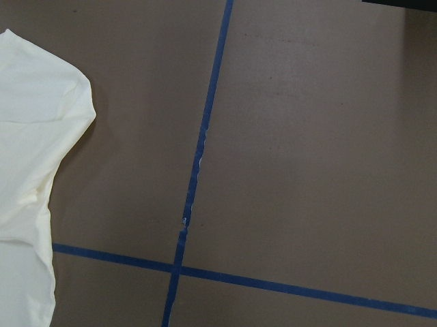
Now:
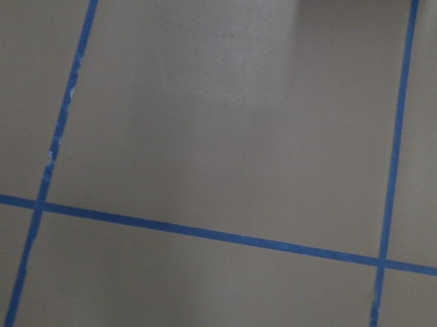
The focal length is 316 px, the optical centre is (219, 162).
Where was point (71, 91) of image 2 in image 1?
[199, 161]
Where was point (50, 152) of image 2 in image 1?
[184, 219]
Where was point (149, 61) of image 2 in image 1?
[267, 131]
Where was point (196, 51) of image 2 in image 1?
[309, 119]
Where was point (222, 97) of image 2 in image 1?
[337, 161]
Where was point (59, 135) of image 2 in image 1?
[191, 202]
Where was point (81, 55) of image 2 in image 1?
[206, 128]
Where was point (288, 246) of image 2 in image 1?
[415, 307]
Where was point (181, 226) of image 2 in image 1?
[308, 288]
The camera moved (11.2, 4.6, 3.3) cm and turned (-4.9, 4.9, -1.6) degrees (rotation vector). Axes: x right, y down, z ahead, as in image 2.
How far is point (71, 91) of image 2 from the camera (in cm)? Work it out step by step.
In image 1: (199, 161)
Lens distortion: small
Without the rotation = (199, 161) rotated by (4.9, -4.9, 1.6) degrees = (172, 133)
Disparity in x = 172 − 71 = 101 px
Pixels from centre = 172 − 219 = -47 px
Depth = (focal length × move right − pixels from centre × move ahead) / disparity = (316 × 11.2 − (-47) × 3.3) / 101 = (3539.2 − (-155.1)) / 101 = 3694.3 / 101 = 36.6 cm
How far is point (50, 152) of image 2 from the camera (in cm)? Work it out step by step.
In image 1: (184, 219)
Lens distortion: small
Without the rotation = (184, 219) rotated by (4.9, -4.9, 1.6) degrees = (156, 191)
Disparity in x = 156 − 50 = 106 px
Pixels from centre = 156 − 219 = -63 px
Depth = (focal length × move right − pixels from centre × move ahead) / disparity = (316 × 11.2 − (-63) × 3.3) / 106 = (3539.2 − (-207.9)) / 106 = 3747.1 / 106 = 35.4 cm
